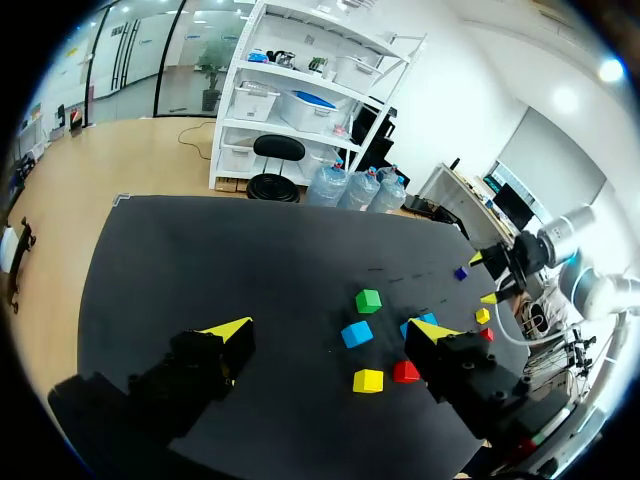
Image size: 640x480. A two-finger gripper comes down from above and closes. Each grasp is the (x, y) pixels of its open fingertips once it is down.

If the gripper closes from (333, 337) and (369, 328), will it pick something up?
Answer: Yes

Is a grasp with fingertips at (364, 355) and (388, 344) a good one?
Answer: No

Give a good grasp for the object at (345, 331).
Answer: [[346, 318], [361, 354]]

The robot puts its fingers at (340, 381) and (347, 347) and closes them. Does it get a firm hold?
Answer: No

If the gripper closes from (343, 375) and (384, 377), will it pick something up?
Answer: Yes

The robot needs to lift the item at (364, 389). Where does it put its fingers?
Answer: [[352, 365], [378, 396]]

